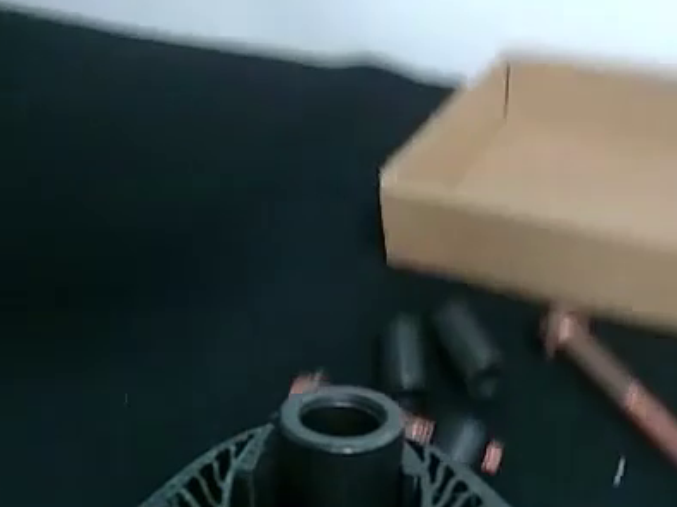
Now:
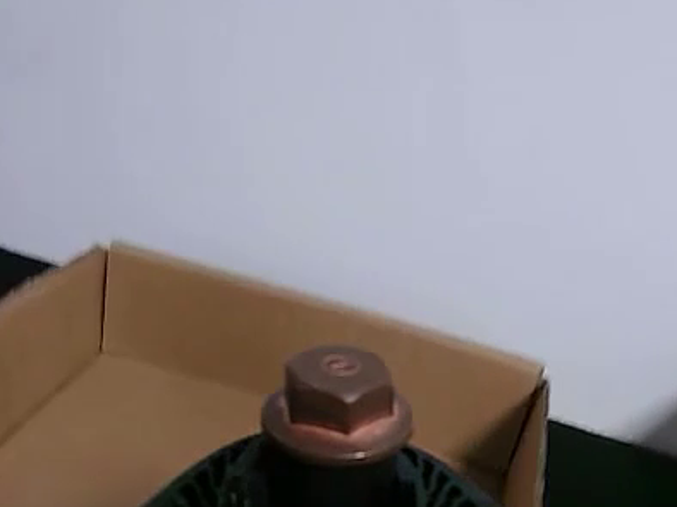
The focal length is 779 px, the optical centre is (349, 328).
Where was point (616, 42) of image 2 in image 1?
out of view
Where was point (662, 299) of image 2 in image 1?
out of view
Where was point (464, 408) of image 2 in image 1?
out of view
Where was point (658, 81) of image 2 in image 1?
out of view
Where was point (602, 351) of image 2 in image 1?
out of view
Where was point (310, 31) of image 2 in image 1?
out of view
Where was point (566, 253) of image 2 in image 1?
out of view
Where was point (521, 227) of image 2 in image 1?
out of view
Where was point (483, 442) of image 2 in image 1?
out of view
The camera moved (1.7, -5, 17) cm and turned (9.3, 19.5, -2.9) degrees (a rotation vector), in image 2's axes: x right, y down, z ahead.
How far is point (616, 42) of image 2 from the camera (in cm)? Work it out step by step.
Match in image 1: out of view, so can't triangulate
Estimated depth ≈ 25.4 cm
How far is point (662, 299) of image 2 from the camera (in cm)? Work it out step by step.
Match in image 1: out of view, so can't triangulate
Estimated depth ≈ 28.7 cm
